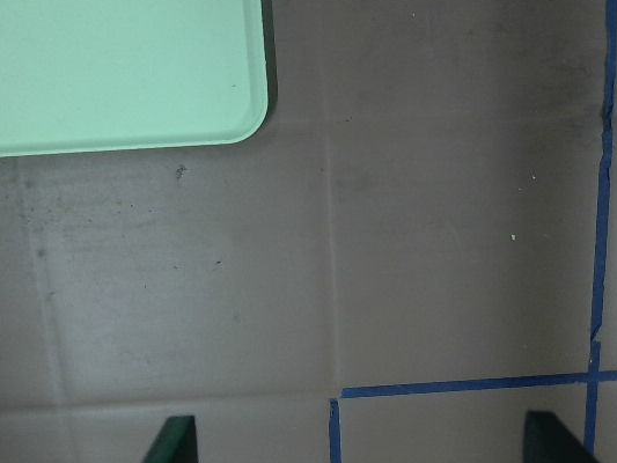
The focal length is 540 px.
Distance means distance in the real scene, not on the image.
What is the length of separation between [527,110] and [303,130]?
0.182 metres

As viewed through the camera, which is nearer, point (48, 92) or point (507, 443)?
point (48, 92)

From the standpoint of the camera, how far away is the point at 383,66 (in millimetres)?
425

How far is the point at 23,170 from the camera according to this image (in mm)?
438

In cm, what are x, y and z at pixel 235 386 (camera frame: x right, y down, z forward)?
(-6.5, 13.8, 48.0)

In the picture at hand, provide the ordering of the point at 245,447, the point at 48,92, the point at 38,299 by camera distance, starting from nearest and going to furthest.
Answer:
the point at 48,92 < the point at 38,299 < the point at 245,447

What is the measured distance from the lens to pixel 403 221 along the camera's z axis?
1.482ft

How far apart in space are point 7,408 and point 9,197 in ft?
0.626

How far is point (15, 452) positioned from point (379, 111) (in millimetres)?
443

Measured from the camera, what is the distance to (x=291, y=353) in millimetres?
474

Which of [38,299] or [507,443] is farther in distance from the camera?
[507,443]

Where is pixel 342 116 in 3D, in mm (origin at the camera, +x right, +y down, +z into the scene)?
(27, -93, 433)

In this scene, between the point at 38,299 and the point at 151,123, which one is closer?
the point at 151,123

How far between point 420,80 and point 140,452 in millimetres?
408

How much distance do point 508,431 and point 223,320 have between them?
11.10 inches

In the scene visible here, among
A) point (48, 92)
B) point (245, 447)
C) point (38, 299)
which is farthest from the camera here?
point (245, 447)

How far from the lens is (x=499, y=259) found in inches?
18.09

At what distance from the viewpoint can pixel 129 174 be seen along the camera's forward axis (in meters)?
0.440

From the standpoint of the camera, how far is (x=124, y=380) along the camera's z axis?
477mm

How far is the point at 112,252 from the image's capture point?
0.453 meters

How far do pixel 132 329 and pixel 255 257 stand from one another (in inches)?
4.91

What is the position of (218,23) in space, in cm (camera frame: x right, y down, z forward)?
(-7.0, -16.0, 41.7)

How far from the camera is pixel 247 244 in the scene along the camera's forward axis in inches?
17.85
